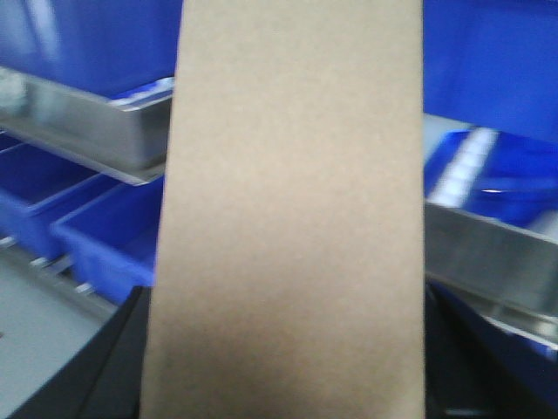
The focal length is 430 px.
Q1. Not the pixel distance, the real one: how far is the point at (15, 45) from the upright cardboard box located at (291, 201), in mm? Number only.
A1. 655

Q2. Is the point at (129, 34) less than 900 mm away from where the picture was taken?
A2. yes

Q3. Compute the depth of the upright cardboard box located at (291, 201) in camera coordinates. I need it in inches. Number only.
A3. 3

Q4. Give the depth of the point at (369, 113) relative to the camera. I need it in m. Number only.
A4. 0.08

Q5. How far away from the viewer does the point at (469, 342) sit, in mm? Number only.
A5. 81

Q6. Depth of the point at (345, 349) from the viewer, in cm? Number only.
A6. 8

